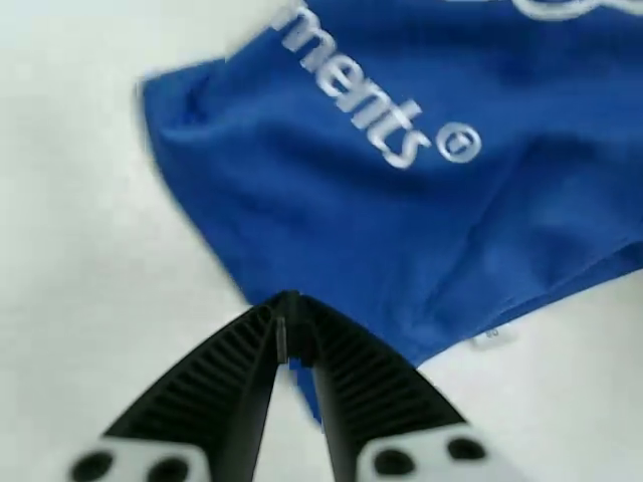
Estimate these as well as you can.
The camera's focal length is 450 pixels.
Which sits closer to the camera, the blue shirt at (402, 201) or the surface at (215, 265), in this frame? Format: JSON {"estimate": "blue shirt at (402, 201)"}
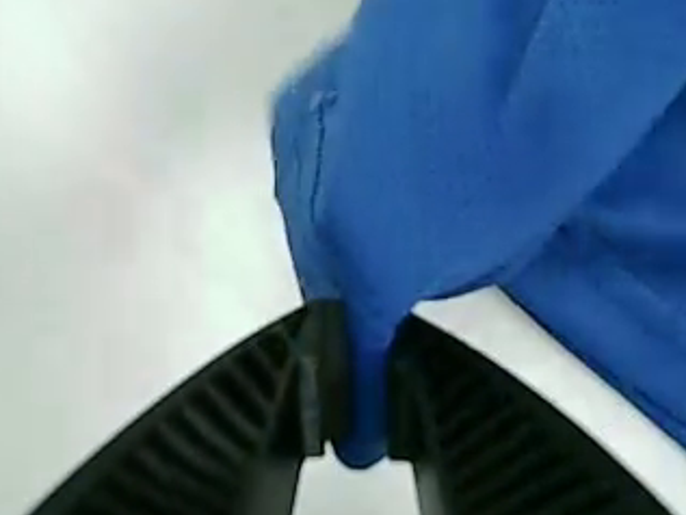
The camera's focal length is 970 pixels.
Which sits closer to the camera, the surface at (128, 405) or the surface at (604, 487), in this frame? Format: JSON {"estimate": "surface at (604, 487)"}
